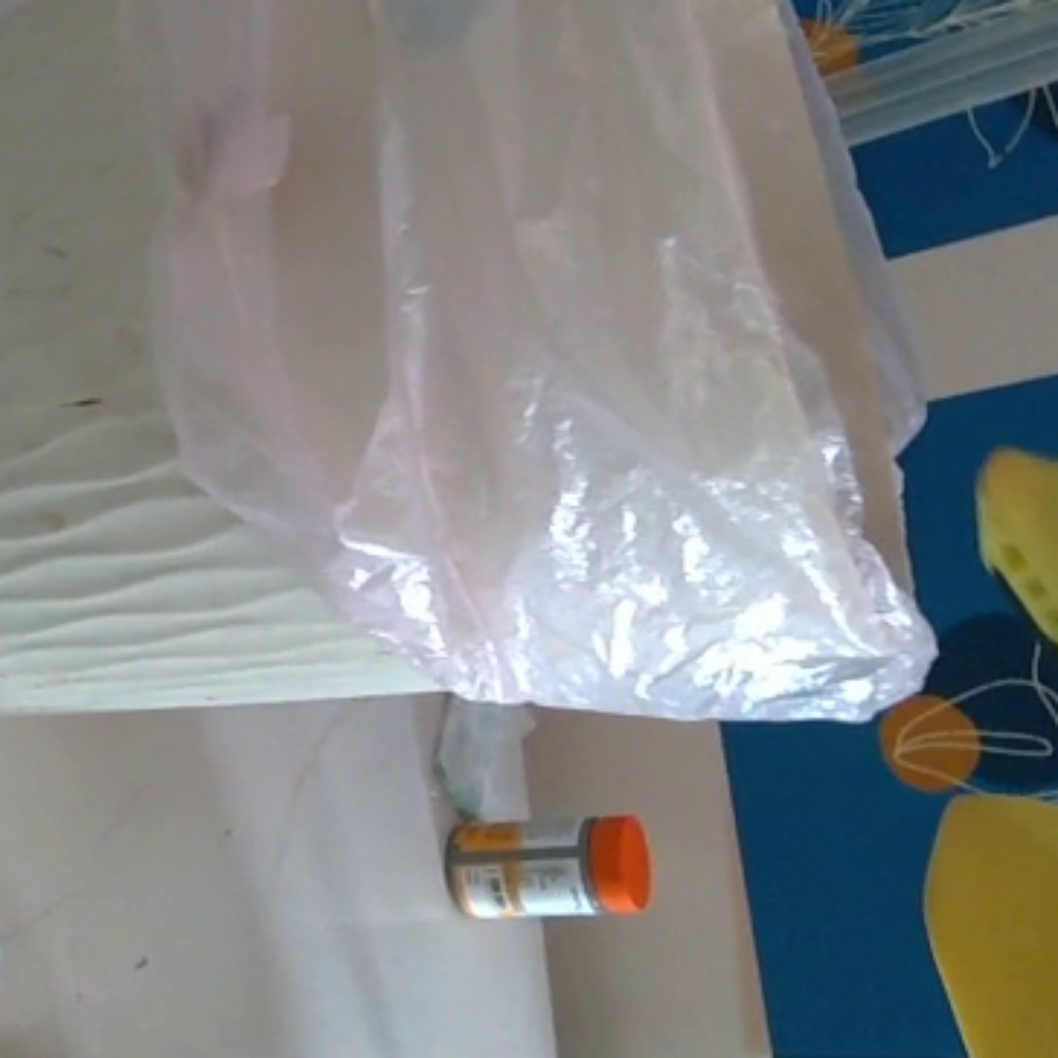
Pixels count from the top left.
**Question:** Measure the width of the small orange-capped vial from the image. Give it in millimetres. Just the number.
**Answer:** 50

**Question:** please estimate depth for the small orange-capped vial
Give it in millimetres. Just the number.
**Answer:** 634

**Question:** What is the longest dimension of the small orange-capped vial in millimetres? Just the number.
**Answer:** 115

